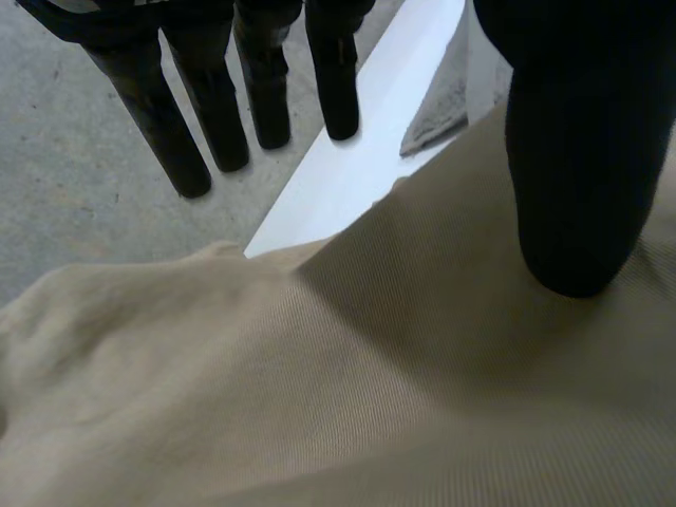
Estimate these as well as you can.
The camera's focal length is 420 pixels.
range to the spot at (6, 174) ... 41.6 centimetres
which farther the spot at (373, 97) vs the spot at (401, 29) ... The spot at (401, 29)
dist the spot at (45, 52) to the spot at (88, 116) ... 6.8 centimetres
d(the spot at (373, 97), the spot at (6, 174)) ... 37.7 centimetres
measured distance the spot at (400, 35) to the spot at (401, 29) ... 1.9 centimetres
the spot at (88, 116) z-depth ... 43.6 centimetres
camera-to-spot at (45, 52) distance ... 41.4 centimetres
